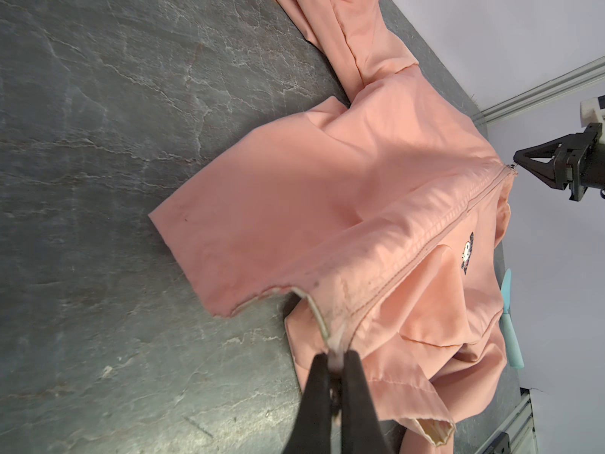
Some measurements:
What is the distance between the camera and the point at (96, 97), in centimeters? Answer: about 17.2 centimeters
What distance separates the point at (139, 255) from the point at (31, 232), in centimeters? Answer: about 4.7 centimeters
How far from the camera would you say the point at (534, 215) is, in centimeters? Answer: about 60.6 centimeters
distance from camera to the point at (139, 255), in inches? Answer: about 6.8 inches
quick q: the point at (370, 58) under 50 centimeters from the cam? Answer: yes
